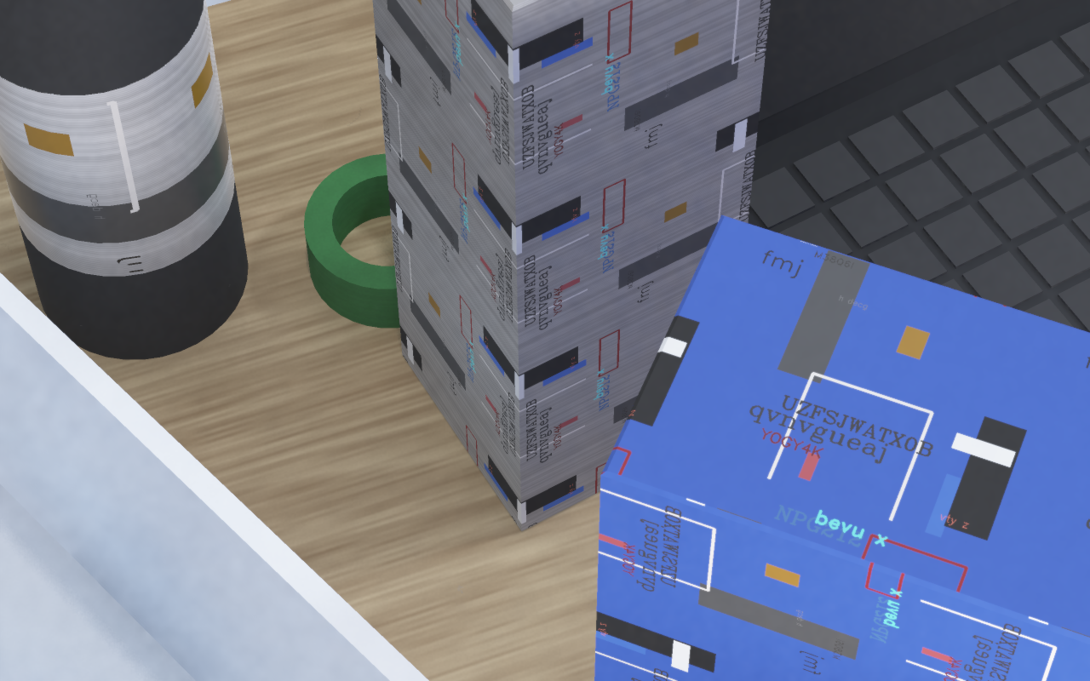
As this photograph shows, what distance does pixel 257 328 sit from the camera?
0.735m

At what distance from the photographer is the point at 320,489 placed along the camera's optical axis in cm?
70.5

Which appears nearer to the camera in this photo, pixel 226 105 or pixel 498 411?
pixel 498 411

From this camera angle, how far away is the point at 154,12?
62.3 cm

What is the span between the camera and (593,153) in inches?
22.81

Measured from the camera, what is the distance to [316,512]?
0.701 metres

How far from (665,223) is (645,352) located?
5.2 centimetres

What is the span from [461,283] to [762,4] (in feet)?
0.383

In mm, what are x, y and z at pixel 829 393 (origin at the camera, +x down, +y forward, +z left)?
(9, 460, -50)

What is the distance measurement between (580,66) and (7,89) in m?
0.165

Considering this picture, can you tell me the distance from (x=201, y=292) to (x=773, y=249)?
0.274 metres

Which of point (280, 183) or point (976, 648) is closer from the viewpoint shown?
point (976, 648)

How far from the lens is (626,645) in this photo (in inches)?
19.63

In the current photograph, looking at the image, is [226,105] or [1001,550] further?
[226,105]

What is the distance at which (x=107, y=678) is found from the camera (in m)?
0.669

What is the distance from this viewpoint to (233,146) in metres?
0.772

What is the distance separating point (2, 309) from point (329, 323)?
156 mm

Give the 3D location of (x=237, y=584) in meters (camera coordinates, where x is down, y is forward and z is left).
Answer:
(0.055, 0.583, 0.069)

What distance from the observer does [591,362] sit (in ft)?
2.127

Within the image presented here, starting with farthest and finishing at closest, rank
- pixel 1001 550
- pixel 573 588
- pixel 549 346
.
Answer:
1. pixel 573 588
2. pixel 549 346
3. pixel 1001 550

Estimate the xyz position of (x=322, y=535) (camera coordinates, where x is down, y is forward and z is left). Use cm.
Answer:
(5.2, 69.7, 5.9)

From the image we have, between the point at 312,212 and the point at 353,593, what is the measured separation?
0.374 ft

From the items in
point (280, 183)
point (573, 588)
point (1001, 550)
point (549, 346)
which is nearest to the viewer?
point (1001, 550)
